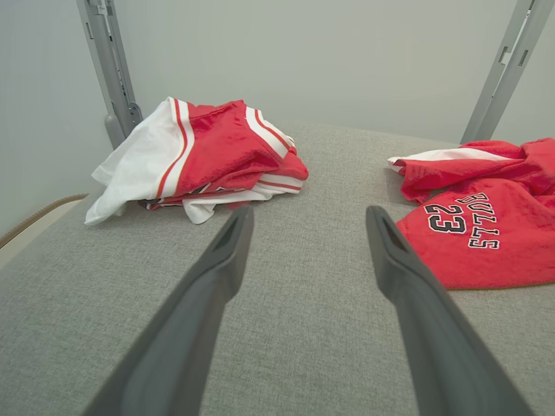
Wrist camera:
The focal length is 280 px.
Operator: Estimate the distance from the camera to the spot at x=394, y=49. Reply in plain English.
Robot: The depth at the spot at x=394, y=49 is 63.4 cm.
Operator: Estimate the distance from the camera to the spot at x=376, y=52. Reply in plain English.
Robot: The depth at the spot at x=376, y=52 is 64.7 cm.
Operator: Estimate the distance from the camera to the spot at x=532, y=222. Reply in plain English.
Robot: The depth at the spot at x=532, y=222 is 22.9 cm.
